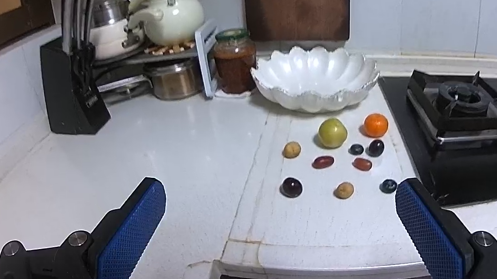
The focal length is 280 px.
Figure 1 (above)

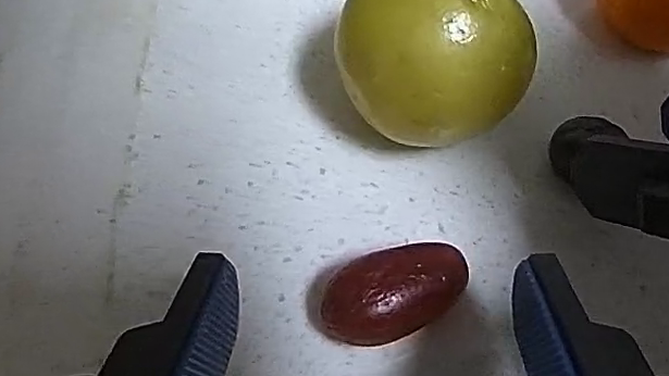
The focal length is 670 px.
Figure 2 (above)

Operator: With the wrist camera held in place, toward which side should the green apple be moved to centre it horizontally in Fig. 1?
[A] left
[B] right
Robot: A
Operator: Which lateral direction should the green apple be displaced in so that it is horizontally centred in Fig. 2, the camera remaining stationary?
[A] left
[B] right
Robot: A
